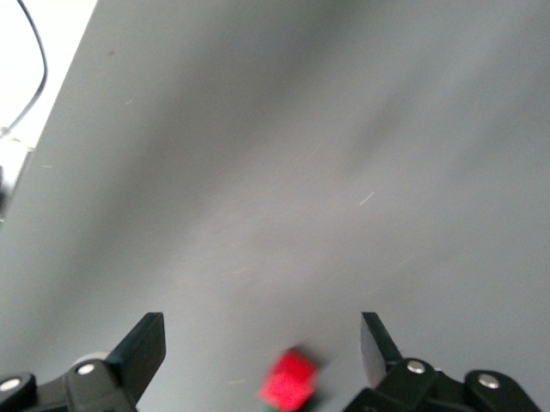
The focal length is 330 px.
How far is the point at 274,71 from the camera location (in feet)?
0.94

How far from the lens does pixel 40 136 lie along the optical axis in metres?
0.34

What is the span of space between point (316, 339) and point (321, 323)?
2.0cm

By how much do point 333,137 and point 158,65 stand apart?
6.76 inches

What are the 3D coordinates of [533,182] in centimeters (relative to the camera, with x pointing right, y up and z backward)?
(21.3, 2.1, -27.3)

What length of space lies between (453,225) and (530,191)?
66mm

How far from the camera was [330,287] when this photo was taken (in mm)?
326

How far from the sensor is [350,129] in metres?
0.29

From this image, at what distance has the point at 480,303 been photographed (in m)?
0.30

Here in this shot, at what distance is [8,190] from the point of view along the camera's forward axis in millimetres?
358

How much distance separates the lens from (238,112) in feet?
0.99

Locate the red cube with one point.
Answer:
(290, 379)

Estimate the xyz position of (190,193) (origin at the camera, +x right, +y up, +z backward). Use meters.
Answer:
(-0.085, 0.014, -0.327)

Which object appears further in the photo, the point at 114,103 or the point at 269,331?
the point at 269,331

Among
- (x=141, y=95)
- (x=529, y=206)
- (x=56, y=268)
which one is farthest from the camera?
(x=56, y=268)

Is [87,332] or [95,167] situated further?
[87,332]

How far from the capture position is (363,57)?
27.3cm

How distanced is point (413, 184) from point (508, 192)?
3.04 inches
